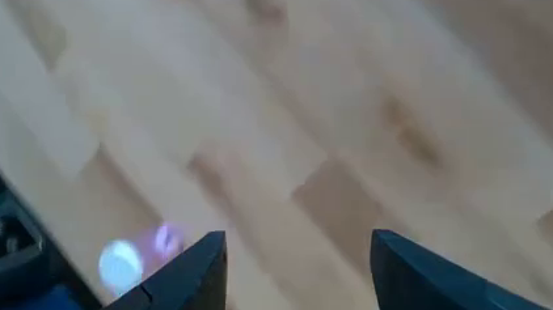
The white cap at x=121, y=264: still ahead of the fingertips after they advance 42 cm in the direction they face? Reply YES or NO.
NO

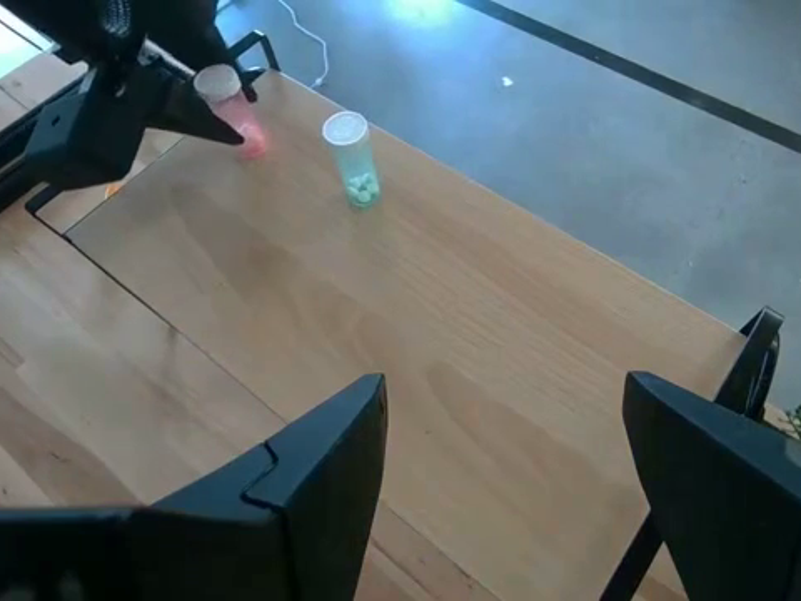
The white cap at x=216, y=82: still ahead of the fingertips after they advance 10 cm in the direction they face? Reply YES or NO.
YES

